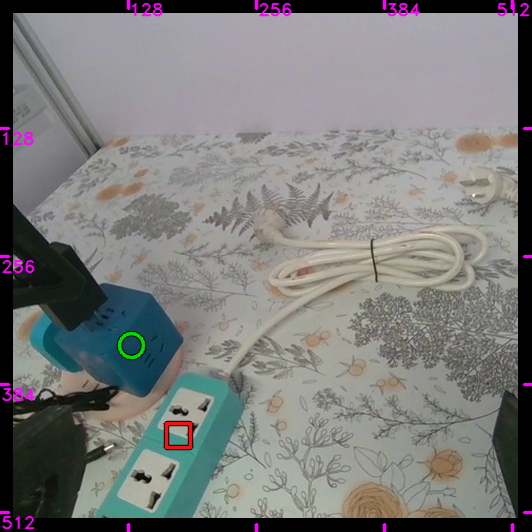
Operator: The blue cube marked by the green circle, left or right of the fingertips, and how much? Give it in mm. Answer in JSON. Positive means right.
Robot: {"right_mm": -121}
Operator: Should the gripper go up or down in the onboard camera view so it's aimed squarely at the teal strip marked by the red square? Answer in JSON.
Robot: {"result": "down"}
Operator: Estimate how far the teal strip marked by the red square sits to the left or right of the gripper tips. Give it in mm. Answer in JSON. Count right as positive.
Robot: {"right_mm": -84}
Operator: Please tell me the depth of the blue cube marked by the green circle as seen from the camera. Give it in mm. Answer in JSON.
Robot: {"result_mm": 324}
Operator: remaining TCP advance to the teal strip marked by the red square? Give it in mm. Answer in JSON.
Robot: {"result_mm": 161}
